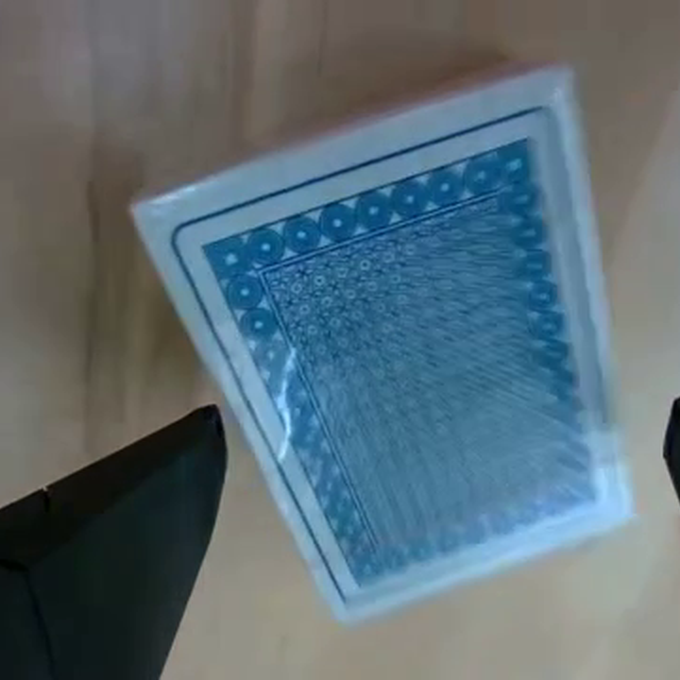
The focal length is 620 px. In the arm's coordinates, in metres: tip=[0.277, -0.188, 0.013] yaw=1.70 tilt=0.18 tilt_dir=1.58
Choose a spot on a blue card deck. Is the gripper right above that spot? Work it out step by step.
Blue card deck: pixel (407, 340)
Going straight down, the gripper lands at: (459, 433)
Offset right in the picture ≈ -0.011 m
Offset up in the picture ≈ 0.019 m
Picture right, in the arm's axes = (cos(yaw), sin(yaw)) = (cos(1.70), sin(1.70)) = (-0.129, 0.992)
Picture up, in the arm's axes = (-sin(yaw), cos(yaw)) = (-0.992, -0.129)
Move = offset right × picture right + offset up × picture up = -0.011 × (-0.129, 0.992) + 0.019 × (-0.992, -0.129) = (-0.017, -0.013) m
Goal = tip + move = (0.277, -0.188) + (-0.017, -0.013) = (0.260, -0.201) m
Distance to move = √((-0.017)² + (-0.013)²) = 0.021 m
Lined up (within 0.02 m)? 0.021 ≥ 0.02, so no
